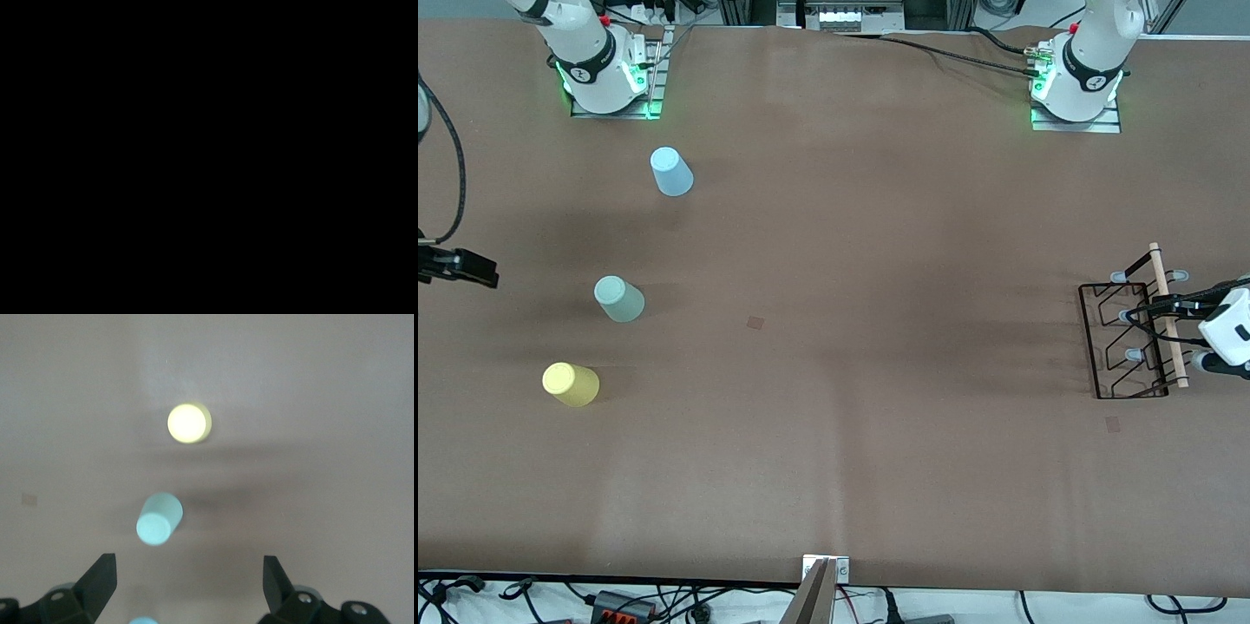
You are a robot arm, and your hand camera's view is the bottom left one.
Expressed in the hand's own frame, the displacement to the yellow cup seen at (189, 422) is 15 mm left, 105 mm up and 216 mm forward.
